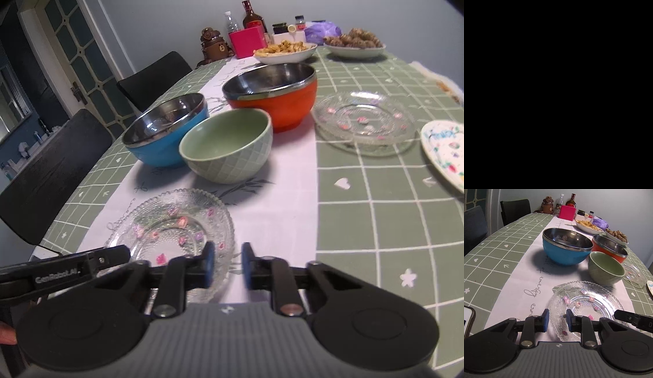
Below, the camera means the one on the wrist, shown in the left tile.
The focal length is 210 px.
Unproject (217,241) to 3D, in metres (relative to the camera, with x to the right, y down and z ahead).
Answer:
(-0.009, 0.036, 0.172)

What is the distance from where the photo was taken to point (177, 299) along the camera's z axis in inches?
2.46

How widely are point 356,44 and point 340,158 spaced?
0.422m

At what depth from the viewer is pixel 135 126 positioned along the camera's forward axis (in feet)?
1.006

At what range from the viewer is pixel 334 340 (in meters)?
0.041

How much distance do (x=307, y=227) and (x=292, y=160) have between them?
0.297 feet

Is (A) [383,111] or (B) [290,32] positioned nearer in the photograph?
(A) [383,111]

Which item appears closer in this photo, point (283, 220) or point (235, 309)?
point (235, 309)

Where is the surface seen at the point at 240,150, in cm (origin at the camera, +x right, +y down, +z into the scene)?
(1.0, -3.8, 18.1)

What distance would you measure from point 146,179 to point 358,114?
0.329 m

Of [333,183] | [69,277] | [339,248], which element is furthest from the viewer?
[333,183]

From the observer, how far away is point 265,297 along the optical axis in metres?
0.133

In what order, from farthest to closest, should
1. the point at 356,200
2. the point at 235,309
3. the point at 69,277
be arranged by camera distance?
the point at 356,200, the point at 69,277, the point at 235,309

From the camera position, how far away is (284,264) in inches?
3.54

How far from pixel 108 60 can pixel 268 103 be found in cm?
140.1

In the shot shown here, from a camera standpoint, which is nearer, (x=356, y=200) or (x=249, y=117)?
(x=356, y=200)

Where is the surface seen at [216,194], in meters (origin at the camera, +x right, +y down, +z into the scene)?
(-0.012, -0.001, 0.236)

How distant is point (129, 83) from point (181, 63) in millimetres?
336

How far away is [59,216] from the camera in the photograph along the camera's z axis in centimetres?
35.6

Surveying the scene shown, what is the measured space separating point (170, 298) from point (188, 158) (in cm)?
15.3

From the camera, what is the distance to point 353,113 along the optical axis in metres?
0.260

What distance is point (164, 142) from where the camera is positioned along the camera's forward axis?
0.242 m

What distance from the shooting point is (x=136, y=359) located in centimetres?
3.5
